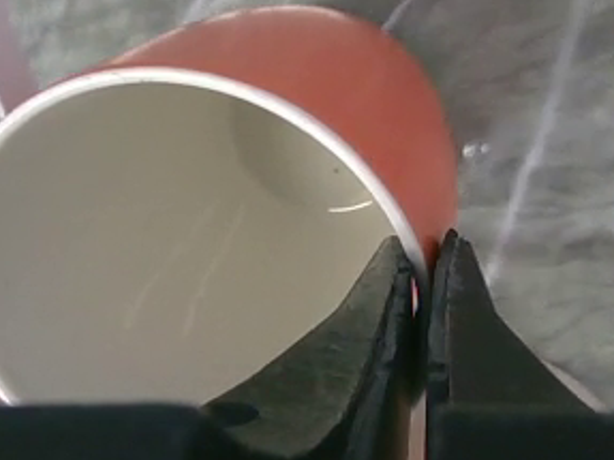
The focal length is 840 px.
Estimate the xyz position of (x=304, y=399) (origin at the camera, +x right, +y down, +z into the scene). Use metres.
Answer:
(0.000, 0.016, 0.082)

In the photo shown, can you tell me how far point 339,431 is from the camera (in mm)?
73

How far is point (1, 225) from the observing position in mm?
156

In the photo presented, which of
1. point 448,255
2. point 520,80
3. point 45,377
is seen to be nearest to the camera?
point 448,255

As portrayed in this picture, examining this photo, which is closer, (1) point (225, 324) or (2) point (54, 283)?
(2) point (54, 283)

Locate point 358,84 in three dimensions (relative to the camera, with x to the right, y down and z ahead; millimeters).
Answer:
(10, -27, 155)

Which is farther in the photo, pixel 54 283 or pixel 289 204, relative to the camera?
pixel 289 204

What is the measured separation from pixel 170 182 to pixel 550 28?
0.342ft

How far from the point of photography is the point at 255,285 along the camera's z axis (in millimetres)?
210

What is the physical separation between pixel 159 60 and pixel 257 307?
8.3 cm

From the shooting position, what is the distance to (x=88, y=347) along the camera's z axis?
176 millimetres

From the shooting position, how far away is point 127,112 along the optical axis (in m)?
0.178

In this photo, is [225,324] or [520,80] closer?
[225,324]

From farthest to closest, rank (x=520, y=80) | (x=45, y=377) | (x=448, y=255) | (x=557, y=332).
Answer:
(x=557, y=332) > (x=520, y=80) > (x=45, y=377) > (x=448, y=255)

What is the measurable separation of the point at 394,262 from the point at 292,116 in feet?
0.089

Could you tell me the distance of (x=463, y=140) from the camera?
0.768 ft

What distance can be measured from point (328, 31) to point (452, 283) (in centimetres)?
9.1

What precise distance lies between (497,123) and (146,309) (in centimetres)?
10.5

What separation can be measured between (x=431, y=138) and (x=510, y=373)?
9.3 centimetres

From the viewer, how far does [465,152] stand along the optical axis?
0.235 m

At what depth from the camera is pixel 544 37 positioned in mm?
214

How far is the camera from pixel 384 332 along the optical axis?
10.2 centimetres

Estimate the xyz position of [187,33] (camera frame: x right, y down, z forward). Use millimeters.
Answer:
(-23, -38, 167)
